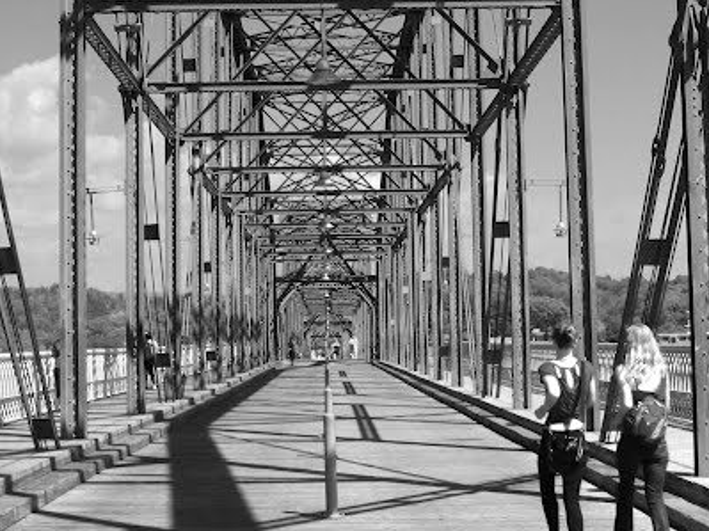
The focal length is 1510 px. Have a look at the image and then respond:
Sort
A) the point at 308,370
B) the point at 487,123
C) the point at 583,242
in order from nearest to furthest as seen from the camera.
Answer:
the point at 583,242, the point at 487,123, the point at 308,370

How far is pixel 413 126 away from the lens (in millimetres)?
43935

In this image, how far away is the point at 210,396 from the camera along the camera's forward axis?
115 feet

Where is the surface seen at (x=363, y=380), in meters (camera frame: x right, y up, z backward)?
(0.29, -3.87, -50.95)

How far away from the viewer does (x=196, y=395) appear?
110ft

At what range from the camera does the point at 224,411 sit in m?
30.8

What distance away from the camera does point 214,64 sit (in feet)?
131

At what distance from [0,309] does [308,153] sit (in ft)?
160

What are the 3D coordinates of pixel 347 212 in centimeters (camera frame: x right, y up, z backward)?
(-32, 236, -6640)

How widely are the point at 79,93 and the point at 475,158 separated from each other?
50.4 feet

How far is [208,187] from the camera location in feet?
139

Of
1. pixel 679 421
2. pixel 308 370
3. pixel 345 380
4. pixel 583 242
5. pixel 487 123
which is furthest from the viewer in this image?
pixel 308 370

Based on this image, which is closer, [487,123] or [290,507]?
[290,507]

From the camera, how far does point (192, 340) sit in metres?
43.3

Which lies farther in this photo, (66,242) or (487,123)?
(487,123)

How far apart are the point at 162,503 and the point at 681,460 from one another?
4.88 meters

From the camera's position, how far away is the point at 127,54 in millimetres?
24804

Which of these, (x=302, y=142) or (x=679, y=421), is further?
(x=302, y=142)

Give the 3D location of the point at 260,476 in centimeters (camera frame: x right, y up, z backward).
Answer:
(-100, -223, -1604)

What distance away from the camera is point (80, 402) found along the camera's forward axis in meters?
18.1

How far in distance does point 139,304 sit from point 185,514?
41.3 feet

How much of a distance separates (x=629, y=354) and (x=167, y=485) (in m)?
7.07

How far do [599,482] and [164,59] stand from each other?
503 inches
